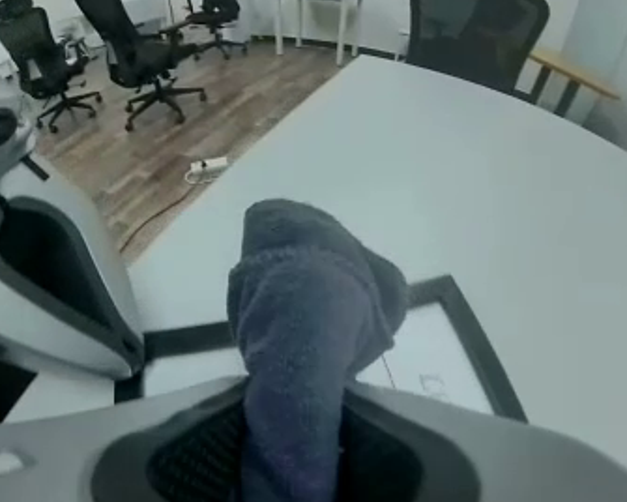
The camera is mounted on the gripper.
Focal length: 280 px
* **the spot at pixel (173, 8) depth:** 299.0 centimetres.
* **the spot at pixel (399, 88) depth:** 42.3 centimetres.
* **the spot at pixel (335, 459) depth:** 7.7 centimetres.
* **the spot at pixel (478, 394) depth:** 14.1 centimetres.
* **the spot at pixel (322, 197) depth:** 23.7 centimetres.
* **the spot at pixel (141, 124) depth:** 185.7 centimetres.
